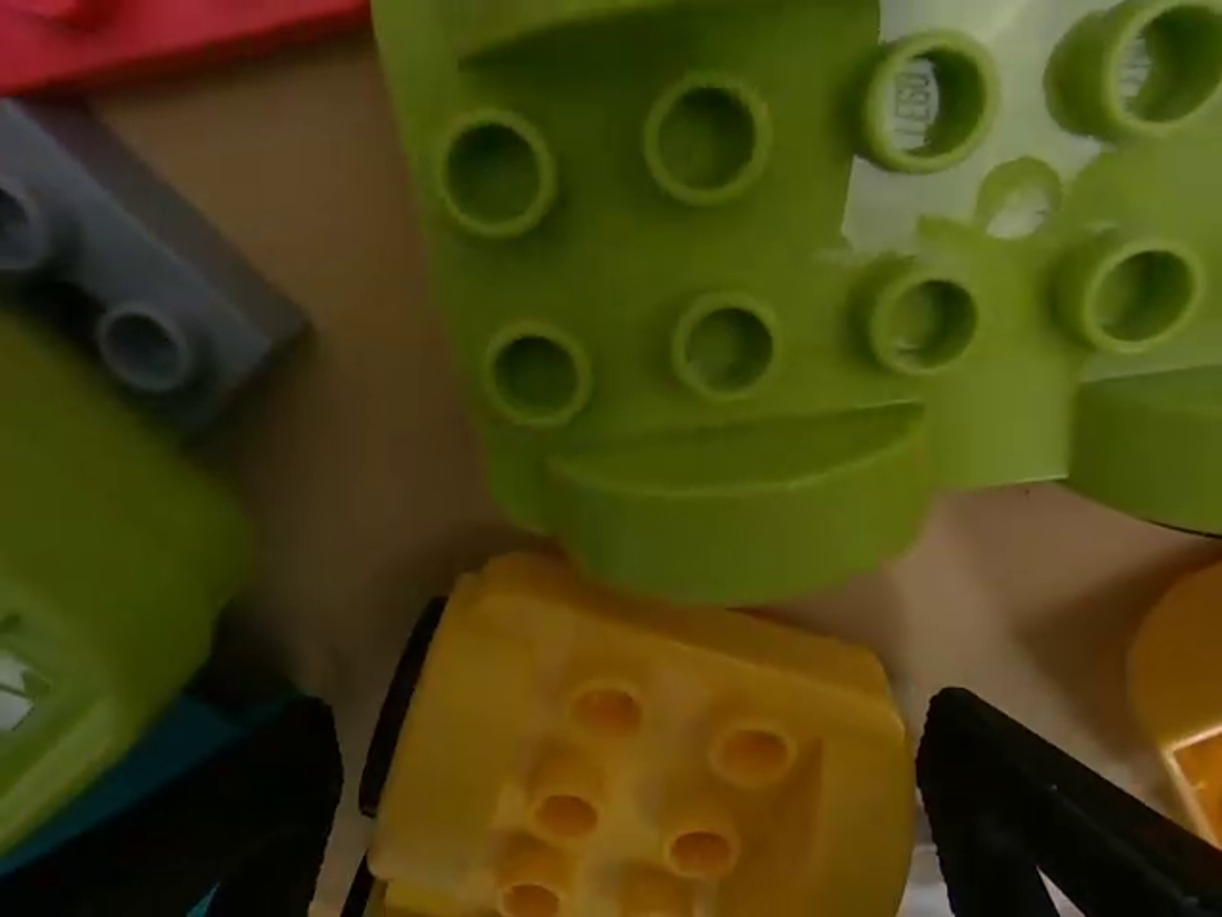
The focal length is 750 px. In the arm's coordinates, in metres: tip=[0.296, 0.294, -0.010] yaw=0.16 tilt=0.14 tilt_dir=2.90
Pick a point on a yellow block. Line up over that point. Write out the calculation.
Yellow block: pixel (831, 784)
Going straight down, the gripper lands at: (631, 736)
Gap right in the image ~ 0.024 m
Gap up in the image ~ 0.003 m
Image right, in the arm's axes = (cos(yaw), sin(yaw)) = (cos(0.16), sin(0.16)) = (0.987, 0.159)
Image up, in the arm's axes = (-sin(yaw), cos(yaw)) = (-0.159, 0.987)
Move = gap right * image right + gap up * image up = 0.024 * (0.987, 0.159) + 0.003 * (-0.159, 0.987) = (0.023, 0.007) m
Target = tip + move = (0.296, 0.294) + (0.023, 0.007) = (0.319, 0.301) m
Length of the move = sqrt(0.023**2 + 0.007**2) = 0.024 m
Lined up before the move (within 0.02 m)? 0.024 >= 0.02, so no
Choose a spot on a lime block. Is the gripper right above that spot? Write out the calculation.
Lime block: pixel (115, 554)
Going straight down, the gripper lands at: (631, 736)
Gap right in the image ~ -0.042 m
Gap up in the image ~ 0.036 m
Image right, in the arm's axes = (cos(yaw), sin(yaw)) = (cos(0.16), sin(0.16)) = (0.987, 0.159)
Image up, in the arm's axes = (-sin(yaw), cos(yaw)) = (-0.159, 0.987)
Move = gap right * image right + gap up * image up = -0.042 * (0.987, 0.159) + 0.036 * (-0.159, 0.987) = (-0.047, 0.029) m
Target = tip + move = (0.296, 0.294) + (-0.047, 0.029) = (0.249, 0.323) m
Length of the move = sqrt((-0.047)**2 + 0.029**2) = 0.055 m
Lined up (within 0.02 m)? 0.055 >= 0.02, so no
